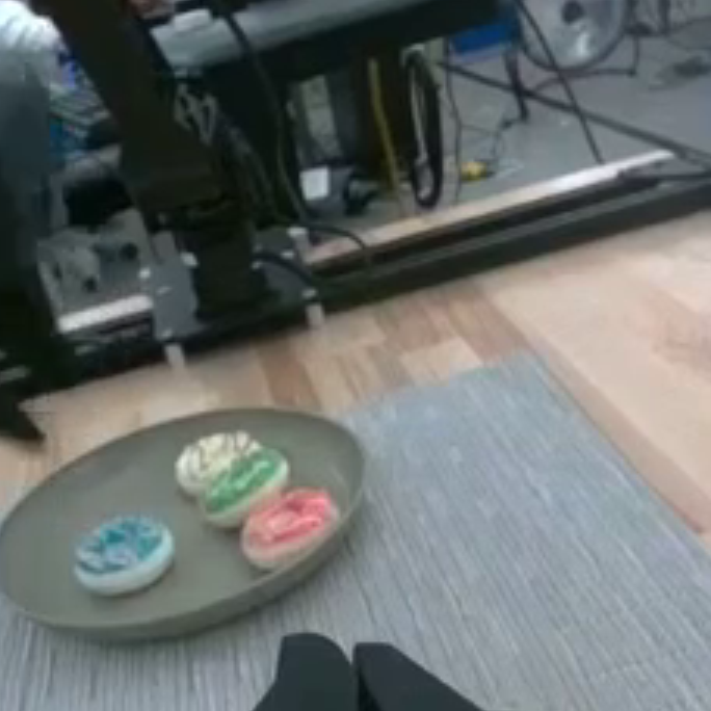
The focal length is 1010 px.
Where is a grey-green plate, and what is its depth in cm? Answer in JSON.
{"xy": [113, 481], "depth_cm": 56.8}
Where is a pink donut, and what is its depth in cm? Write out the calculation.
Location: (288, 528)
Opposite edges: (246, 556), (332, 499)
Span in the image = sqrt((332 - 246)**2 + (556 - 499)**2) = 103 px
Physical span ~ 4.9 cm
Depth = focal length * physical span / span in the image = 1010 * 4.9 / 103 = 48.0 cm
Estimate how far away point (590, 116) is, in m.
4.055
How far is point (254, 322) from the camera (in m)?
0.742
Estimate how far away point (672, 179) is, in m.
0.771
